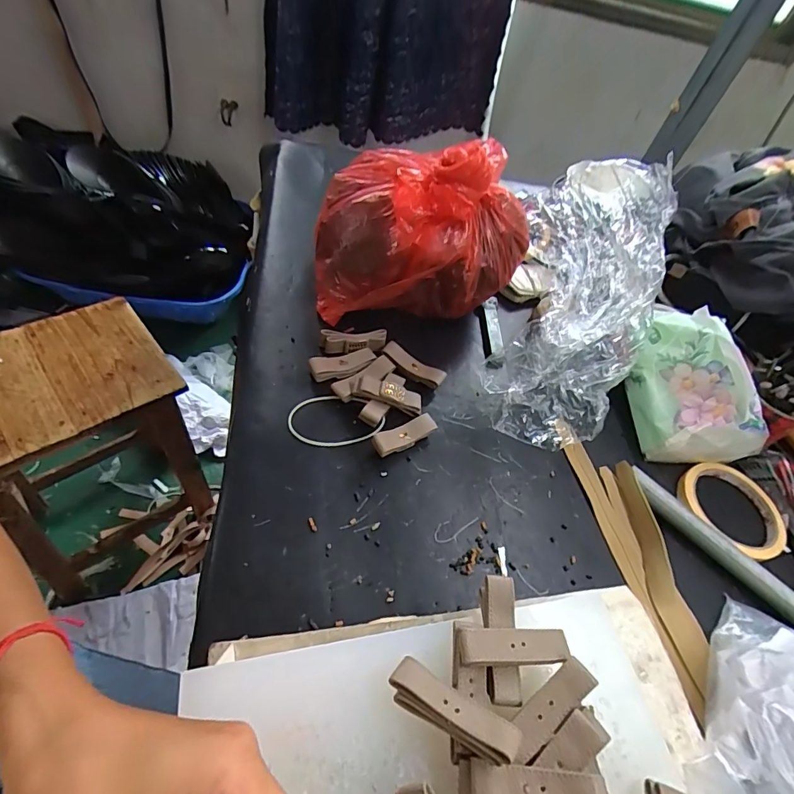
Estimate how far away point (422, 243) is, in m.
0.391
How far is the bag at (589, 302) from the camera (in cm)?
48.1
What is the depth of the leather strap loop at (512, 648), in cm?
25.2
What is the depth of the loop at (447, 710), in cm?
22.9
